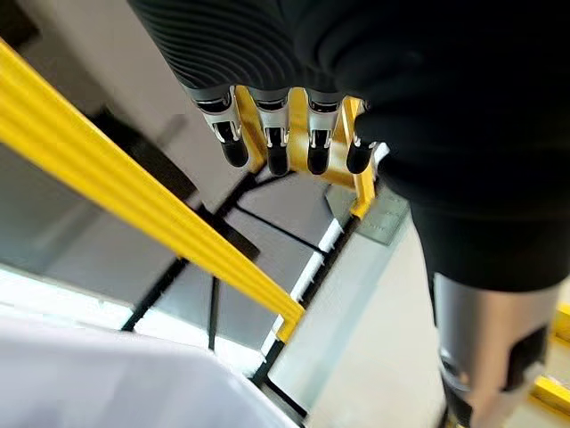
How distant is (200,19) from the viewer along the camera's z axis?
0.231 ft

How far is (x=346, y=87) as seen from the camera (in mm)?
65

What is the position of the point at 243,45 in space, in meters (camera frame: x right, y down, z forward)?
(-0.013, -0.050, 0.076)

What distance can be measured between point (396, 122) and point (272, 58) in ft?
0.141

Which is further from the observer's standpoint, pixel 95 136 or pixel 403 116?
pixel 95 136

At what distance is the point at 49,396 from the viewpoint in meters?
0.179

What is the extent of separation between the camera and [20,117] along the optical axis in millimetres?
164

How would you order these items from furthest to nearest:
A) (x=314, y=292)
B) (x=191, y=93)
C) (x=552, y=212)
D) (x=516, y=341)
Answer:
(x=314, y=292) → (x=191, y=93) → (x=516, y=341) → (x=552, y=212)

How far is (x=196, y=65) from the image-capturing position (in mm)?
88

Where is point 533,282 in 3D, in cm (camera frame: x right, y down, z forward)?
(5.4, 1.2, 6.3)

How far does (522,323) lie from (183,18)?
0.115 m

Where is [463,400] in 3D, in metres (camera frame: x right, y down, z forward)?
(0.061, 0.060, 0.098)

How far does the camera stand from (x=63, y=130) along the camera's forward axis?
0.599 feet

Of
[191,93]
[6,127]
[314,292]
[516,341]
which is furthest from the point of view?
[314,292]

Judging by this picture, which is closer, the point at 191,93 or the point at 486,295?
the point at 486,295

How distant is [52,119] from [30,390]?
17.0 centimetres

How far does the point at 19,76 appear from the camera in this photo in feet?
0.507

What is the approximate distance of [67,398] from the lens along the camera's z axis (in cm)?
18.7

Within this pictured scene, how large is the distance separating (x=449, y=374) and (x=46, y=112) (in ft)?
0.820

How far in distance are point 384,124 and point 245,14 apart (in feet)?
0.141

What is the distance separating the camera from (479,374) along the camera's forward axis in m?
0.082

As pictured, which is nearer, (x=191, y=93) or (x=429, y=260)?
(x=429, y=260)

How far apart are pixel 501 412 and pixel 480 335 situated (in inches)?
1.81
